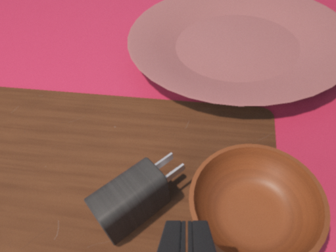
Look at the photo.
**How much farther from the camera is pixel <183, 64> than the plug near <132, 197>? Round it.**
5 inches.

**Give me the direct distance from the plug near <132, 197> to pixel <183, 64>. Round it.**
7 inches.

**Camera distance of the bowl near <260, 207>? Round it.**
7 inches.

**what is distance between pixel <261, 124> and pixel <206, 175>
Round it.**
3 inches.

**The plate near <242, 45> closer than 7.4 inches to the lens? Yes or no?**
No.

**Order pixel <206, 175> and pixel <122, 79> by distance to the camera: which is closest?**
Pixel <206, 175>.

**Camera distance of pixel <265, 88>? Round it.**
10 inches.

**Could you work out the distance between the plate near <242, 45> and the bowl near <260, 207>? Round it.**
8 inches.

